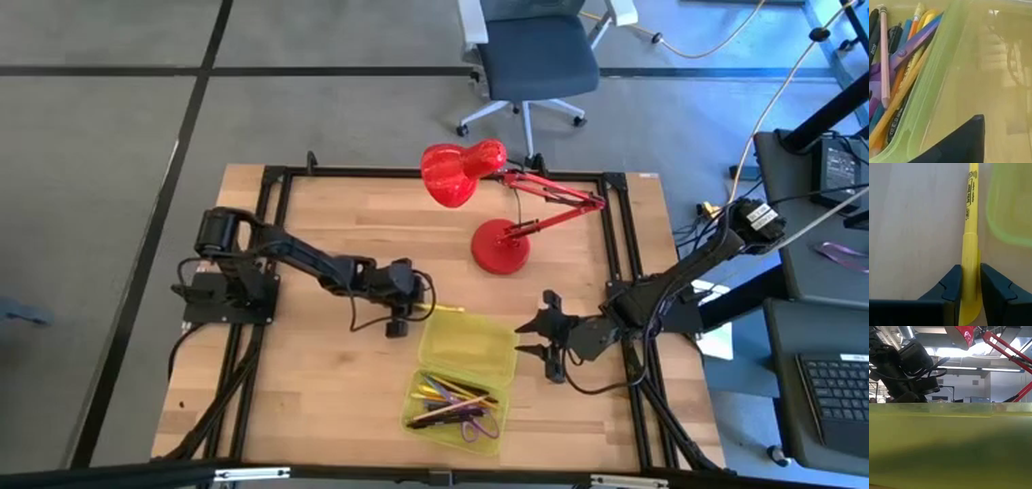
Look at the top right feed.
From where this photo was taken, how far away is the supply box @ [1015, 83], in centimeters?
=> 23.5 cm
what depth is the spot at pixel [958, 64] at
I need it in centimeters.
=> 26.6 cm
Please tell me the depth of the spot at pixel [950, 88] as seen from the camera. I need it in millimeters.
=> 250 mm
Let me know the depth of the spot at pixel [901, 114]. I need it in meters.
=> 0.231 m
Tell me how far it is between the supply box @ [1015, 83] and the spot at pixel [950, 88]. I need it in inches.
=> 2.6 in
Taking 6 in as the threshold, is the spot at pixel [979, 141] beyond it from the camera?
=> no
